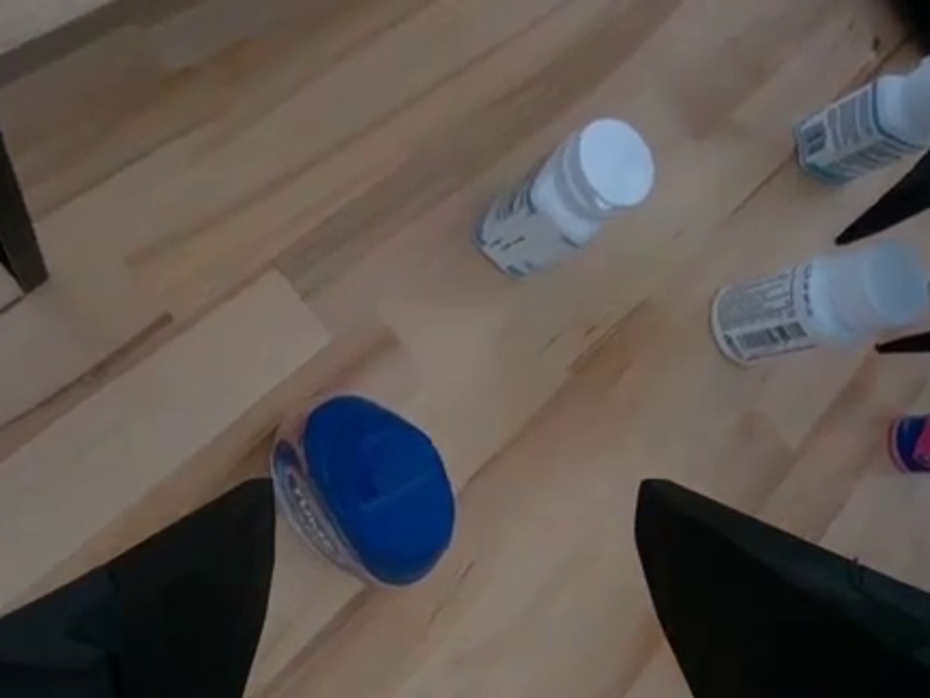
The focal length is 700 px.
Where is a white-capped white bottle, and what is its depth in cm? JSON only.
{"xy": [596, 179], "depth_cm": 28.4}
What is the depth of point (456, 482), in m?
0.334
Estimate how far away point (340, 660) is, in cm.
30.2
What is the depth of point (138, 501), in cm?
28.0
